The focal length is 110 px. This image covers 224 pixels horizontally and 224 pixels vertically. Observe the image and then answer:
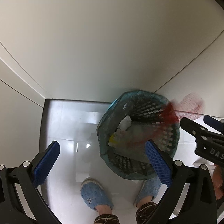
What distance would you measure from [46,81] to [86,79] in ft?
0.430

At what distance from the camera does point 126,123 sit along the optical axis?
512mm

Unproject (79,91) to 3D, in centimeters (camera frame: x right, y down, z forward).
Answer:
(-11.0, -7.1, 34.9)

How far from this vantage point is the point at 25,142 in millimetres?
279

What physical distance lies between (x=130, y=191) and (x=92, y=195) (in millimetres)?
227

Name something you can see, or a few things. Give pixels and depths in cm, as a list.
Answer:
- pale tiled floor (68, 131): 50.5 cm
- slippers (96, 194): 39.8 cm

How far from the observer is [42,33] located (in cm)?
10.8

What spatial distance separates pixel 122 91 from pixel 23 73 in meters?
0.314

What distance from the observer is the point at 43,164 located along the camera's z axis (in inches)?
2.56

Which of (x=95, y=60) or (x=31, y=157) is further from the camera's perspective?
(x=31, y=157)

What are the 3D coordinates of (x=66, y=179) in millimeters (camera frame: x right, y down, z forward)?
(-235, 367, 448)

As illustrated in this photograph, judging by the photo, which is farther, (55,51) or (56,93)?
(56,93)

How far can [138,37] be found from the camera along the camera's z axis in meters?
0.135

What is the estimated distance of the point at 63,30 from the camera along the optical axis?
115 millimetres

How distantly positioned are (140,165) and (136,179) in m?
0.103

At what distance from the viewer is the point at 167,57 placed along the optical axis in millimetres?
167

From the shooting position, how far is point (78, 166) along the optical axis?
0.476m

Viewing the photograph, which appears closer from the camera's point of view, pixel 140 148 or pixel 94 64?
pixel 94 64
